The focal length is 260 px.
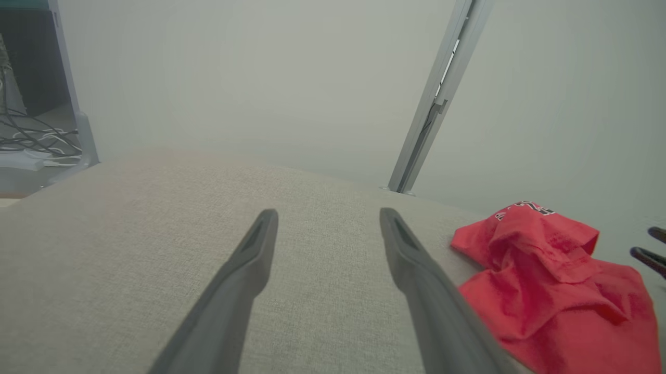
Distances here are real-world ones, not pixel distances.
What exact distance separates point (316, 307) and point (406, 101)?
556 millimetres

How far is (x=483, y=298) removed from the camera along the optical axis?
0.773ft

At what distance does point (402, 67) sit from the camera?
1.971 feet

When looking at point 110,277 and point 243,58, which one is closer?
point 110,277

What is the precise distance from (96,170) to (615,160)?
1.092 metres

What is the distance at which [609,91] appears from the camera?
574mm

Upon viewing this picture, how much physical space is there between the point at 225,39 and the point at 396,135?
47.8 centimetres

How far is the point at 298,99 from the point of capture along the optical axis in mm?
656

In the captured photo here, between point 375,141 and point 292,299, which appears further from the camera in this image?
point 375,141

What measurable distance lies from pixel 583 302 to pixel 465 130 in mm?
535

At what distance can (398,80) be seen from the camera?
614mm

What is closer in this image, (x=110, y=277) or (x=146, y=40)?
(x=110, y=277)

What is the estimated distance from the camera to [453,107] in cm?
63.8

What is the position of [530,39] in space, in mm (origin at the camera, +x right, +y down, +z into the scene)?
(440, -318, 552)

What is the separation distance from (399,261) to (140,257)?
0.235 meters

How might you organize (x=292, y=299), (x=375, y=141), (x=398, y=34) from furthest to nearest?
(x=375, y=141) → (x=398, y=34) → (x=292, y=299)

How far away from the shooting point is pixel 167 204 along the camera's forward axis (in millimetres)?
288

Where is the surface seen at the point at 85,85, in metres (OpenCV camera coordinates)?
(-0.677, -0.269, 0.680)

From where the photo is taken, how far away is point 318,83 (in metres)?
0.633

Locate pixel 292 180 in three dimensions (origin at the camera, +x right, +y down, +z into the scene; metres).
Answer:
(-0.061, -0.003, 0.398)

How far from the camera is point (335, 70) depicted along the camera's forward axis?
0.615 m

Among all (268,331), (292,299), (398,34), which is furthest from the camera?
(398,34)

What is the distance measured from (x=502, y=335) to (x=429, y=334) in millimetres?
203
